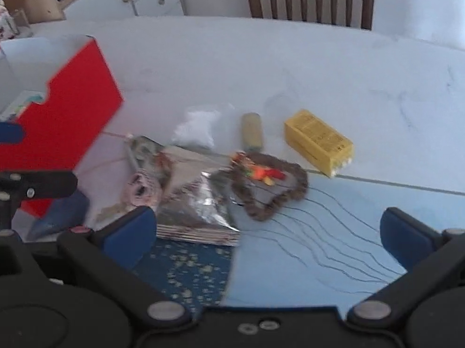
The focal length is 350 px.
Input: teleop here, will the yellow box seen at (315,140) fit between the pads at 0.06 meters open? (Y/N)
Output: Y.
Input: Along the viewing direction, how far away is the yellow box seen at (315,140)? I need it in meters. Just the number.
Output: 0.337
Input: What's the overall length of the yellow box seen at (315,140)? I need it in meters. Just the number.
Output: 0.074
Input: What distance is the foil packet seen at (193,211) from the camera at? I need it in meters. Just the number.
Output: 0.297
